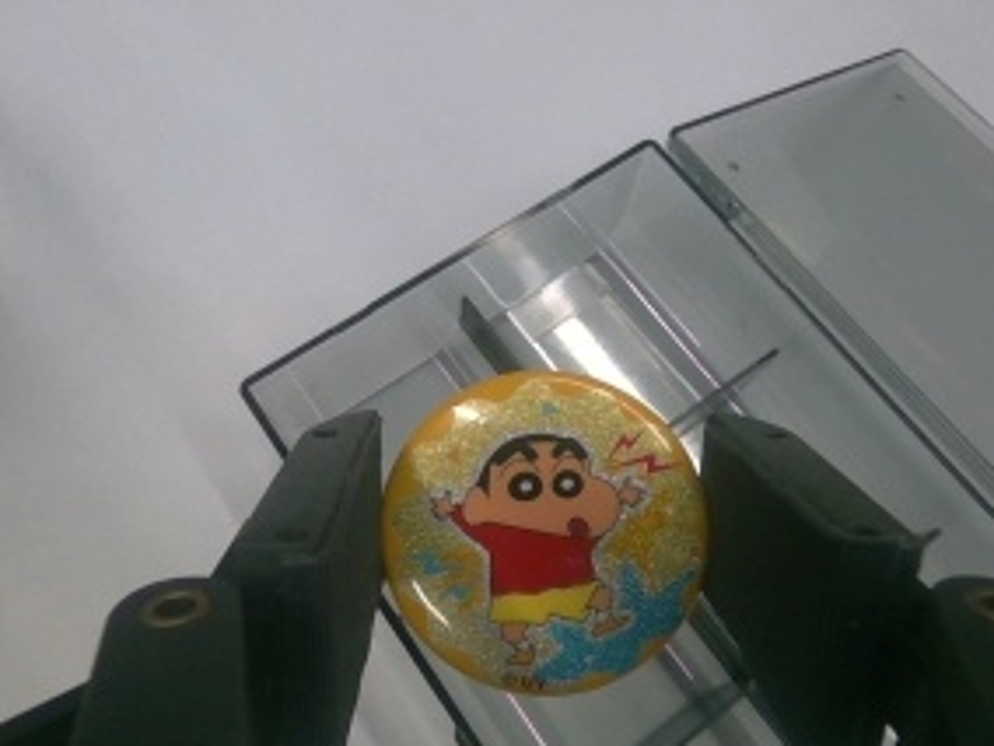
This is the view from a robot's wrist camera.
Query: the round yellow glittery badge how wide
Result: 3.6cm
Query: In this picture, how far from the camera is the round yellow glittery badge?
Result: 8.4cm
